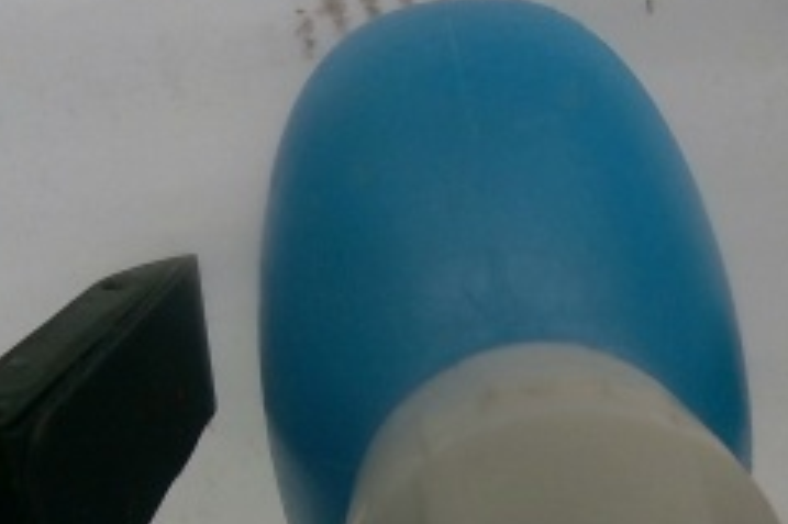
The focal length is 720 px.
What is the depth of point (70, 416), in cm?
6.8
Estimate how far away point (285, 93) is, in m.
0.22
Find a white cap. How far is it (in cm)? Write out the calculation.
Position in the image: (562, 512)
Opposite edges: (357, 489), (756, 489)
Span in pixels = 756 - 357 = 399 px
Physical span ≈ 2.4 cm
Distance from the camera = focal length × physical span / span in pixels = 720 × 2.4 / 399 = 4.3 cm
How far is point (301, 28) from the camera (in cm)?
22.1
